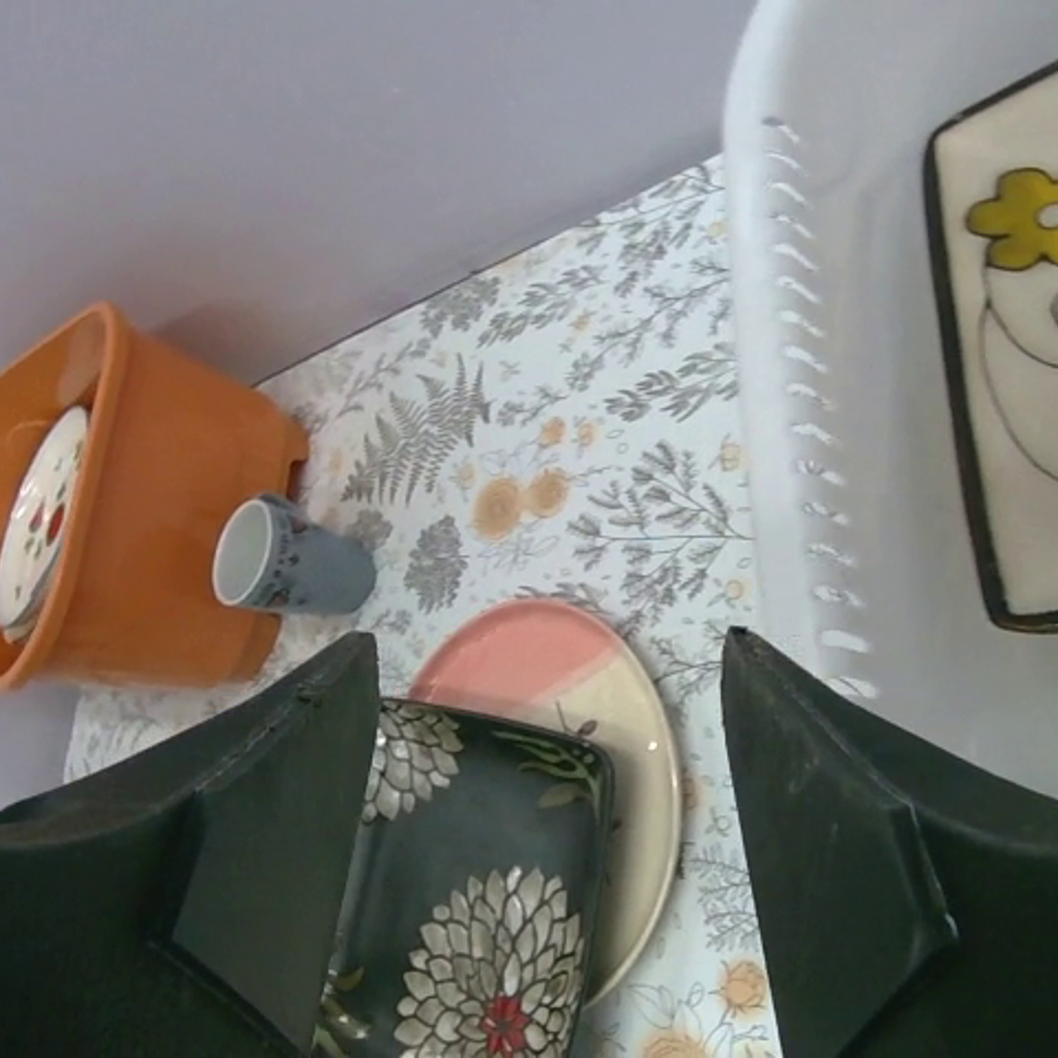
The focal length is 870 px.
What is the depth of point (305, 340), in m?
0.738
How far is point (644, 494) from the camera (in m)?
0.455
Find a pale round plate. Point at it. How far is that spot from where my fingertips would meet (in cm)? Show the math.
Where the fingertips would meet: at (550, 650), depth ≈ 14.9 cm
Pale round plate: at (36, 523), depth ≈ 80.6 cm
Forward = object depth - fingertip depth = 80.6 - 14.9 = 65.7 cm
Right of the fingertips ≈ -48.9 cm
Down from the fingertips ≈ -3.3 cm
Distance = √(forward² + right² + down²) = √(65.7² + (-48.9)² + (-3.3)²) = 82.0 cm
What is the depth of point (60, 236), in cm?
60.9
